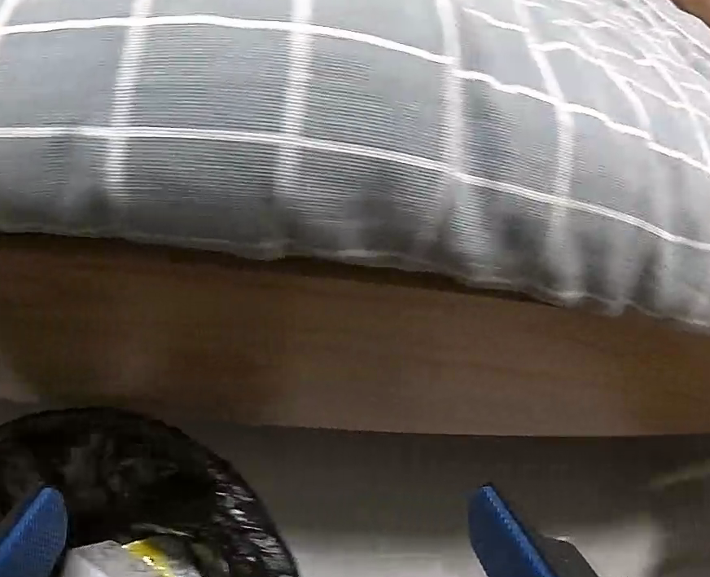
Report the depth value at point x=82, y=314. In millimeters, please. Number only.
210

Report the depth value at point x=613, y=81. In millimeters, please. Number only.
183

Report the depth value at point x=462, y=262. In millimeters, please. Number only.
171

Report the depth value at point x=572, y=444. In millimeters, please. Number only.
673

